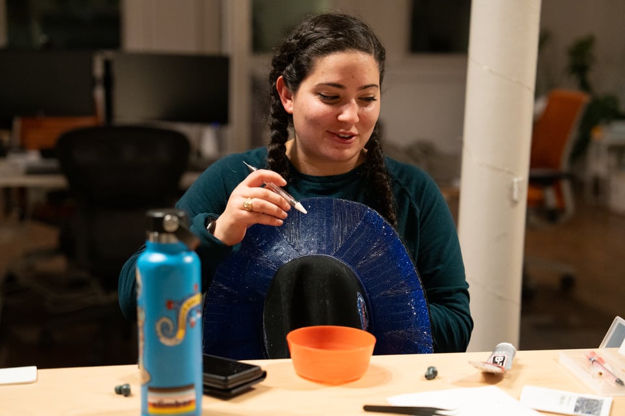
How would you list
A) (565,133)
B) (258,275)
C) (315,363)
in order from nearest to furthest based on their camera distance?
(315,363), (258,275), (565,133)

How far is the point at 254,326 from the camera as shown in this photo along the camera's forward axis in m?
1.38

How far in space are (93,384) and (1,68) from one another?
3.23 metres

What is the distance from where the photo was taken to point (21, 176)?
11.3ft

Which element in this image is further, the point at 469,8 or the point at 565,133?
the point at 469,8

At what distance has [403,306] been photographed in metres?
1.34

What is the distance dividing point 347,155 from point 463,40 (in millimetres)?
6122

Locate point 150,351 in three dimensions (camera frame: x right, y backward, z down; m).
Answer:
(-0.18, -0.86, 0.16)

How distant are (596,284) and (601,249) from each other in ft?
3.05

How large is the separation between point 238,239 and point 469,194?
3.21 ft

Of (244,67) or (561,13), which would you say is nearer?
(244,67)

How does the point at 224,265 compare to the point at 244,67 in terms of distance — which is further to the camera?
the point at 244,67

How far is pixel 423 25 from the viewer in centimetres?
711

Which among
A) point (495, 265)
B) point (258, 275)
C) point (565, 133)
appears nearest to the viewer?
point (258, 275)

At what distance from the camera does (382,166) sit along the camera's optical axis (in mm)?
1559

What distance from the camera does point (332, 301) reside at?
1.31m

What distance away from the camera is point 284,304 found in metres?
1.32

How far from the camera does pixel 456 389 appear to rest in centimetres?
107

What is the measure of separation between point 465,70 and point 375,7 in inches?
41.9

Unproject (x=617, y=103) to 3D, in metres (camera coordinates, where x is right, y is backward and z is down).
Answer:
(2.86, -7.27, -0.98)

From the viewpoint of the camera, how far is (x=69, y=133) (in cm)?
308

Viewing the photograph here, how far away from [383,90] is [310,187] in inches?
9.9

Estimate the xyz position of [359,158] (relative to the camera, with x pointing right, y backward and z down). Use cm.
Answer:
(10, -160, -10)
